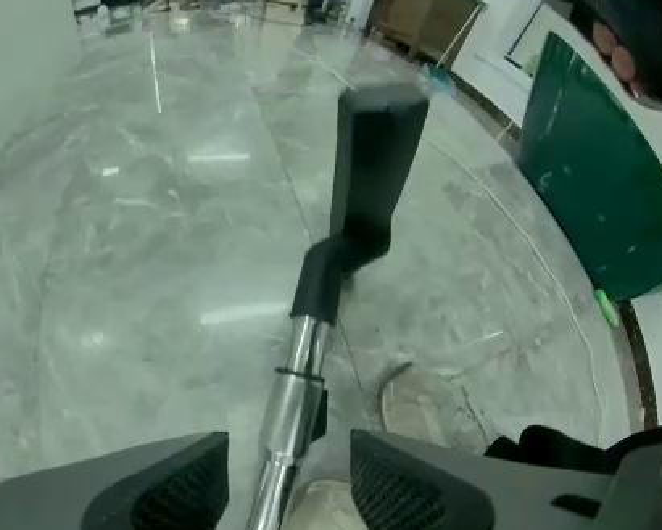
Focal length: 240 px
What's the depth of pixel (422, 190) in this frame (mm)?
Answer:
It's 596 mm away.
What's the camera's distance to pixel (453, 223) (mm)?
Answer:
Approximately 571 mm.
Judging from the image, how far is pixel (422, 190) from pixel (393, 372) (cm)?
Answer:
About 45 cm apart.
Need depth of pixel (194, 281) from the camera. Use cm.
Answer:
About 29 cm.
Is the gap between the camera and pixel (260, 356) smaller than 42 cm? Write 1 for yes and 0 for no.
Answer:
1
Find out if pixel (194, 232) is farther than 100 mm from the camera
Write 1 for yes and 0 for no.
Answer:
1
